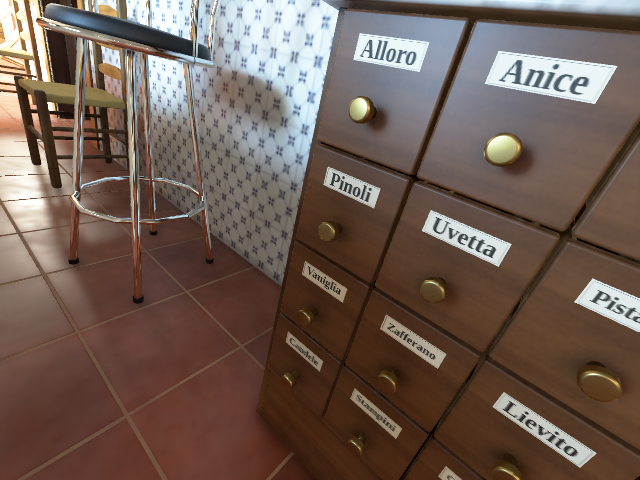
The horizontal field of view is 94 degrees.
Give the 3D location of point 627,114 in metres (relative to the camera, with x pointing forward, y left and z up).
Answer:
(0.238, -0.246, 0.101)

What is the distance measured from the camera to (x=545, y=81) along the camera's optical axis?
0.864 feet

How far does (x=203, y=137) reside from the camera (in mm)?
1357

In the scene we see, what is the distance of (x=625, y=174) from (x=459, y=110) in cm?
14.9

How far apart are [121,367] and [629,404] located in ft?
3.22

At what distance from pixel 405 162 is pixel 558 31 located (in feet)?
0.55

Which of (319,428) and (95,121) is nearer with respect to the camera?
(319,428)

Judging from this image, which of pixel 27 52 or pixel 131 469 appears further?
pixel 27 52

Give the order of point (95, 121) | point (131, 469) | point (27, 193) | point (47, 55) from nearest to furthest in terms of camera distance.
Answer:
1. point (131, 469)
2. point (27, 193)
3. point (95, 121)
4. point (47, 55)

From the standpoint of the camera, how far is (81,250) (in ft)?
3.82

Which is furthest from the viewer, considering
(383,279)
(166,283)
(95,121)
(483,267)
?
(95,121)

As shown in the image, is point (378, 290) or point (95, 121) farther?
point (95, 121)

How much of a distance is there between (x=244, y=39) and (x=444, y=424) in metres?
1.25

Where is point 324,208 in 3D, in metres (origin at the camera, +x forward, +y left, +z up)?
(0.452, -0.007, 0.048)

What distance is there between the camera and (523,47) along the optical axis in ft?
0.88

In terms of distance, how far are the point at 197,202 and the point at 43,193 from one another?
75.0cm

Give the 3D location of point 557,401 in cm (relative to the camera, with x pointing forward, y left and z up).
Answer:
(32.0, -25.6, -17.4)

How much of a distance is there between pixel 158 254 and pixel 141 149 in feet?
2.93

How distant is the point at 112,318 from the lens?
0.92m

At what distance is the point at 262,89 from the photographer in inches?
41.93

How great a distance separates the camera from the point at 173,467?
62.5 centimetres

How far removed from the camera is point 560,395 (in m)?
0.31

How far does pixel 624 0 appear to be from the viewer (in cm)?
21.8
